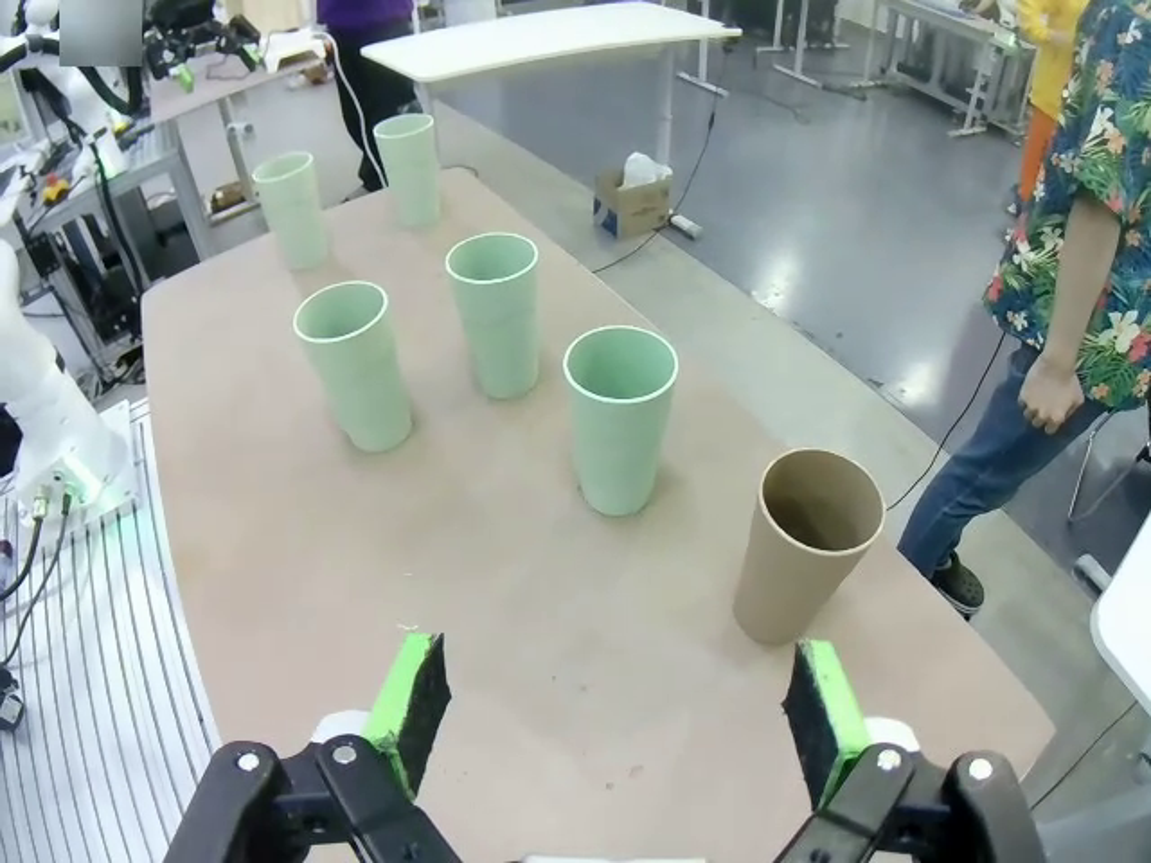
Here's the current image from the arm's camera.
Give your best guess for how wide the mint green cup located at (621, 369) is. (Unit: mm) Roughly is fine. Number only. Answer: 72
Of the mint green cup located at (621, 369) and the tan cup located at (817, 520), which lies nearer to the camera? Answer: tan cup
